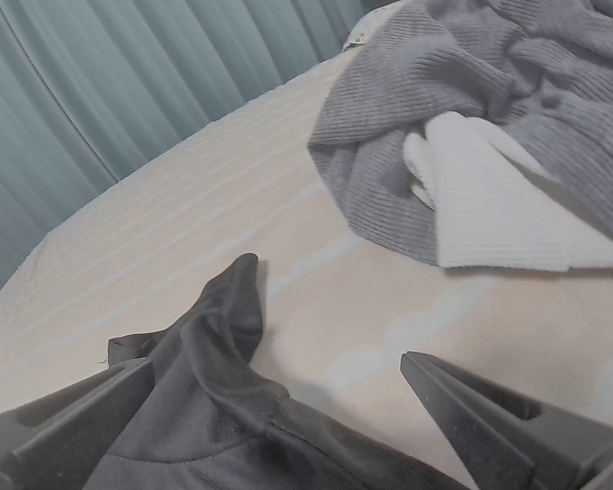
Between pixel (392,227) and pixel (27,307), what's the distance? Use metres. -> 0.626 metres
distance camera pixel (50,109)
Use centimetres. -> 87.3 centimetres
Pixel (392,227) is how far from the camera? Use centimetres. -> 14.8 centimetres
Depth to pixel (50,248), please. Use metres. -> 0.650 metres
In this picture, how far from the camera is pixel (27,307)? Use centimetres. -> 35.3 centimetres
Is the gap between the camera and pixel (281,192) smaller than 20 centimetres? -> No
